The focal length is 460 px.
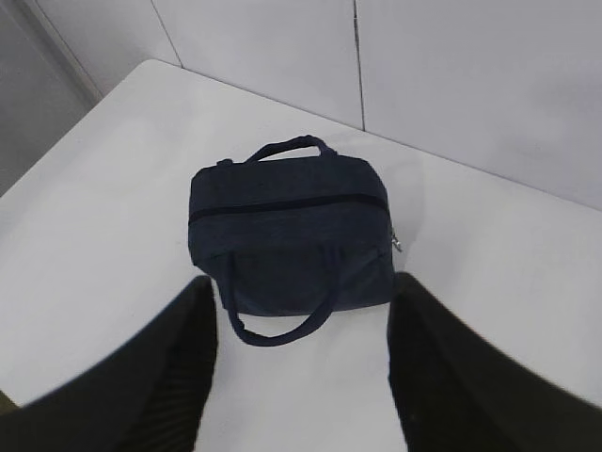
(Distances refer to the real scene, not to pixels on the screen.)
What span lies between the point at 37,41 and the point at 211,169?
2.671 feet

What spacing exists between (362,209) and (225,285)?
0.16 m

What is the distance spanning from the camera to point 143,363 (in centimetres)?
7.9

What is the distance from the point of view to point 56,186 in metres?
0.81

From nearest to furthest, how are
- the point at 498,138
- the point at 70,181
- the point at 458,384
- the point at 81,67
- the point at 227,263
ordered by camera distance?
the point at 458,384 → the point at 227,263 → the point at 498,138 → the point at 70,181 → the point at 81,67

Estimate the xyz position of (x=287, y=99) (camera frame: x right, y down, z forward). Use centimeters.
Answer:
(-2.8, -19.2, 81.1)

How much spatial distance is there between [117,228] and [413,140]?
19.11 inches

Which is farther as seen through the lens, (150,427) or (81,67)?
(81,67)

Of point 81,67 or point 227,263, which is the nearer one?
point 227,263

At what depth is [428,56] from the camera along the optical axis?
22.57 inches

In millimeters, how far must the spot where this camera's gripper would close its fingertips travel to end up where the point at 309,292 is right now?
406

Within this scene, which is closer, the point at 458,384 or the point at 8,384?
the point at 458,384

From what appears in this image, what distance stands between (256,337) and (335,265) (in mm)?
111

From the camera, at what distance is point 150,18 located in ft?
2.77

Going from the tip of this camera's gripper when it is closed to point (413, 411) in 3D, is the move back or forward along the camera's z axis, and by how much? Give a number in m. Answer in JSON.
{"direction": "back", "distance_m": 0.024}

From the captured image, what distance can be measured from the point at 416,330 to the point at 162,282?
2.053 feet

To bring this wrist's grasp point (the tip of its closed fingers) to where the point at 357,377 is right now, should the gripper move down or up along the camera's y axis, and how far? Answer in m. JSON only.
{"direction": "down", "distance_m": 0.176}

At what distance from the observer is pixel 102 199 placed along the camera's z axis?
2.544ft

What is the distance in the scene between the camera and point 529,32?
1.575ft

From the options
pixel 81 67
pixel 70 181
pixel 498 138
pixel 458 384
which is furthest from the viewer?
pixel 81 67

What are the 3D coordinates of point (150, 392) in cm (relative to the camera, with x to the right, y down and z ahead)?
(-2.4, 2.8, 7.2)

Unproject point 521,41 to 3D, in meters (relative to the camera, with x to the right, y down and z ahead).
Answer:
(0.231, -0.176, 0.492)

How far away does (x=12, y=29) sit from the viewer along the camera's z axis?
3.332ft

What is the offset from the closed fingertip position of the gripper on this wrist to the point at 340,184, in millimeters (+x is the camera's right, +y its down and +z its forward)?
(40, -51, 368)

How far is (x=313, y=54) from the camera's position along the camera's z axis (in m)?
0.69

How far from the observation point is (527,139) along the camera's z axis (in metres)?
0.59

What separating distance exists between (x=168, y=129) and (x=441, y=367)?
824 millimetres
